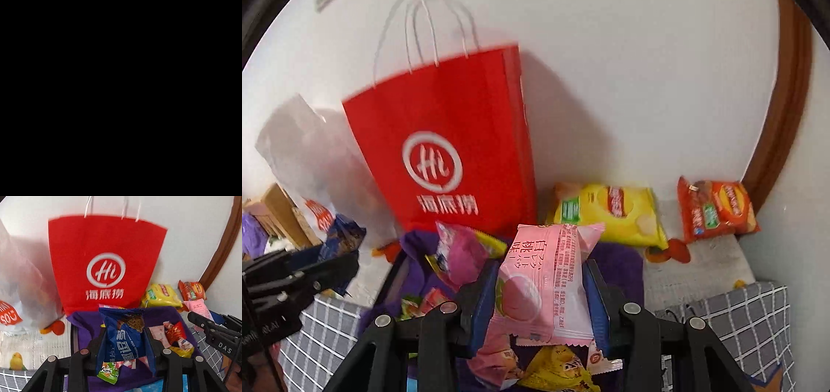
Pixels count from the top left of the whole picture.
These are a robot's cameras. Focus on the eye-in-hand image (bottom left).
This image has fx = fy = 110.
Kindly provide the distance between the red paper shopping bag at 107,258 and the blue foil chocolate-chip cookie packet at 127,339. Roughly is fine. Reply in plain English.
The Euclidean distance from the red paper shopping bag at 107,258 to the blue foil chocolate-chip cookie packet at 127,339 measures 164mm.
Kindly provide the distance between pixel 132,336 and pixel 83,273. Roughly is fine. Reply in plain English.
The Euclidean distance from pixel 132,336 to pixel 83,273 measures 170mm.
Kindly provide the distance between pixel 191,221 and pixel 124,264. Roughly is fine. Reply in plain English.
The Euclidean distance from pixel 191,221 to pixel 124,264 measures 319mm.
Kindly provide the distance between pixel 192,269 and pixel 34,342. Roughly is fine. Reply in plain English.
The Euclidean distance from pixel 192,269 to pixel 34,342 measures 690mm.
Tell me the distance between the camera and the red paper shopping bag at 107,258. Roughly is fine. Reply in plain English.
The red paper shopping bag at 107,258 is at a depth of 212mm.
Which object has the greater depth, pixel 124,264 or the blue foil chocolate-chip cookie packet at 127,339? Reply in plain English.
Of the pair pixel 124,264 and the blue foil chocolate-chip cookie packet at 127,339, the one farther out is pixel 124,264.
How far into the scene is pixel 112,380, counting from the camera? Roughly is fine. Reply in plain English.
Pixel 112,380 is at a depth of 180mm.
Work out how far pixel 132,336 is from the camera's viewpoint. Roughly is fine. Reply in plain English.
In camera coordinates, pixel 132,336 has a depth of 101mm.
